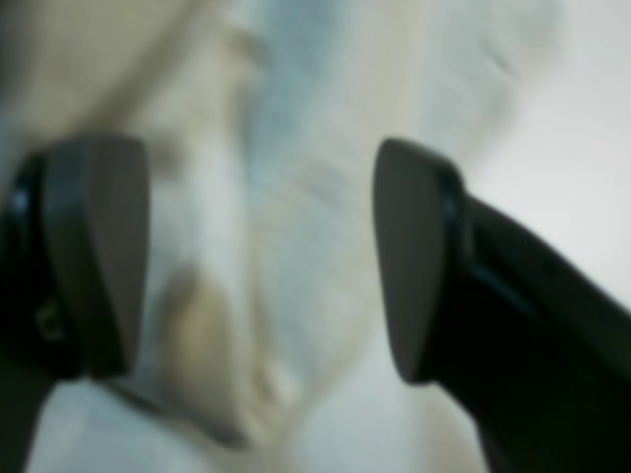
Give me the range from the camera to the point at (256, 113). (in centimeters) 16.8
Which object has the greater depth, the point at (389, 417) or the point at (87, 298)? point at (389, 417)
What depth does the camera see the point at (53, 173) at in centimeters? 7.8
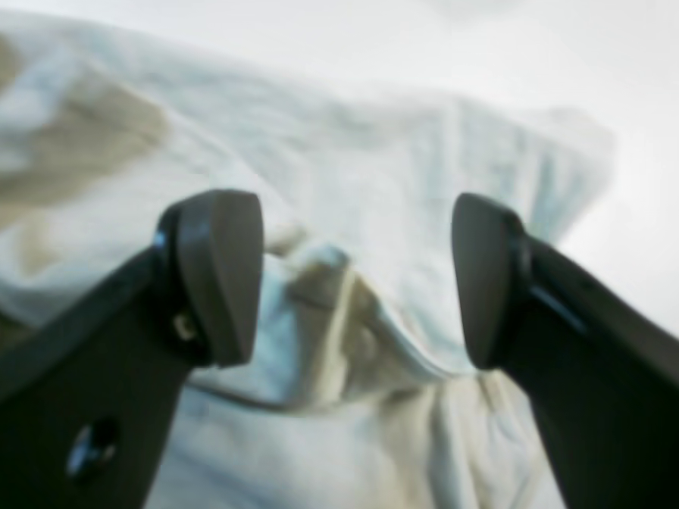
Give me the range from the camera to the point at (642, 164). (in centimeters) 19.6
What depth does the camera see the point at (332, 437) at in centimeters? 17.2
